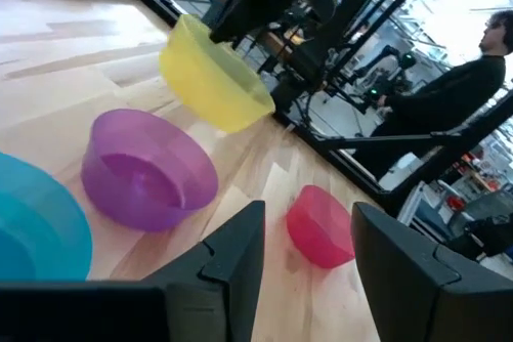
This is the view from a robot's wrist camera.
remaining stroke from fingertips to the purple bowl seen at (148, 171) - 21.3 cm
remaining stroke from fingertips to the blue bowl seen at (23, 241) - 8.1 cm
the blue bowl seen at (23, 241) vertical misalignment, end effector frame - Down by 6.4 cm
